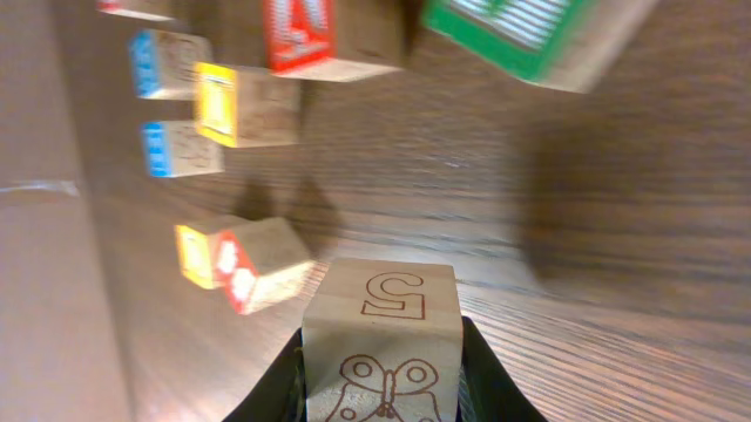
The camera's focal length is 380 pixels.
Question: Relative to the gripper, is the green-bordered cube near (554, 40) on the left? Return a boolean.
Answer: false

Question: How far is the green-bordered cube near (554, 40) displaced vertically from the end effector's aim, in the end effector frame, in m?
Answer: up 0.070 m

